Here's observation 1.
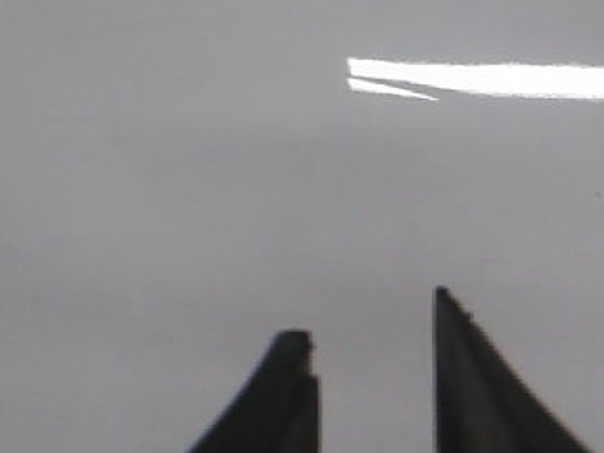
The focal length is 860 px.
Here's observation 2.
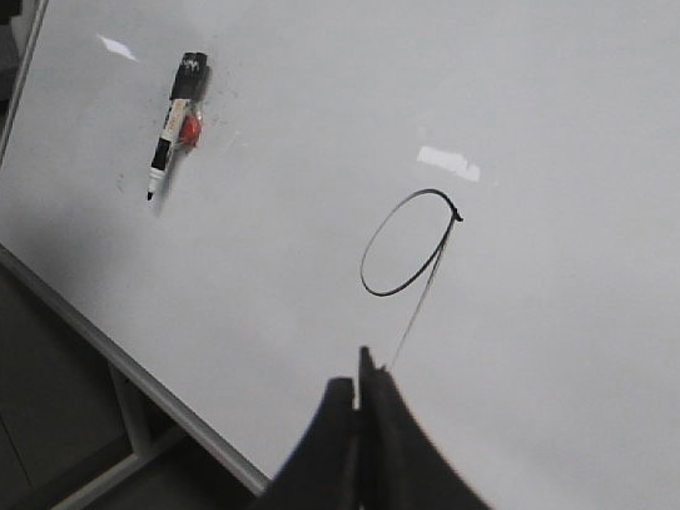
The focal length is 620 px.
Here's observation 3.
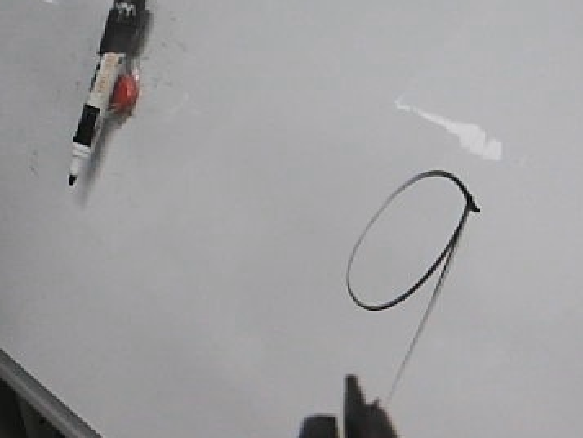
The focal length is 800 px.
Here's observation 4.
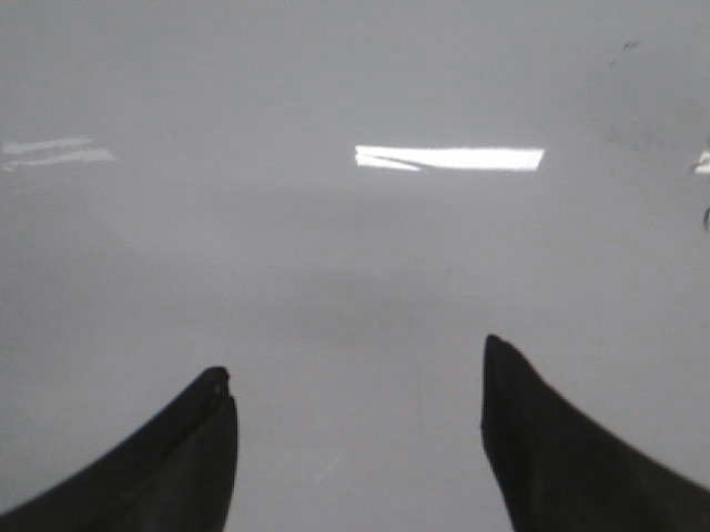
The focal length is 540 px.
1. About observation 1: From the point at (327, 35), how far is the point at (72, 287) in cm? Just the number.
15.7
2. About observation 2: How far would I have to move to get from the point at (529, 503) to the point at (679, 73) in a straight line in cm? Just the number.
26.2
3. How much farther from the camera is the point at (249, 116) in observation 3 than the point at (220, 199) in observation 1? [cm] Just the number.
13.5
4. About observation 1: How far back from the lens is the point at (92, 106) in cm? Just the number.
38.2
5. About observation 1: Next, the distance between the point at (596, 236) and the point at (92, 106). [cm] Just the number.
22.4
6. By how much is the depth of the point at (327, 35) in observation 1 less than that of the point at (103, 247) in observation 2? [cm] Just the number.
29.1
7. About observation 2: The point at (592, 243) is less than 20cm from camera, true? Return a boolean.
false
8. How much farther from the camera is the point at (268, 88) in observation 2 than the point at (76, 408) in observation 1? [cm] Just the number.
12.3
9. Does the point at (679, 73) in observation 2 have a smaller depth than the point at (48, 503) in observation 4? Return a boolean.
false
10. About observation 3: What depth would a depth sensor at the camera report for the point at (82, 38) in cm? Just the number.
62.6
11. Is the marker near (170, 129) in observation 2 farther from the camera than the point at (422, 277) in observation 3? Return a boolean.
true
